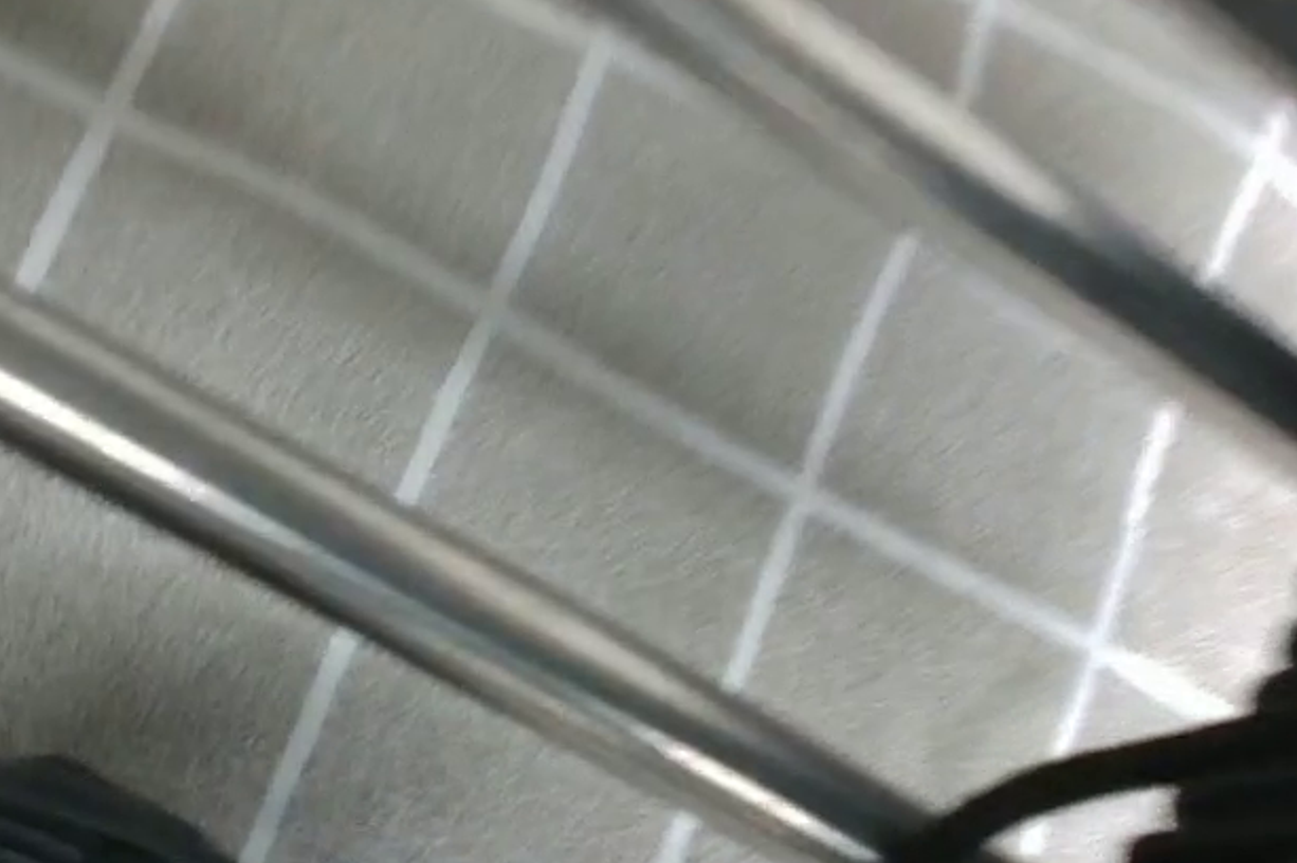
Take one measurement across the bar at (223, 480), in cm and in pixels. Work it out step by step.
Physical size ≈ 1.0 cm
Edges: (191, 542), (255, 423)
Size in the image = sqrt((255 - 191)^2 + (542 - 423)^2) = 135 px
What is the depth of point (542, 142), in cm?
23.5
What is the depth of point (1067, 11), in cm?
26.6
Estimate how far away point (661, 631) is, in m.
0.233
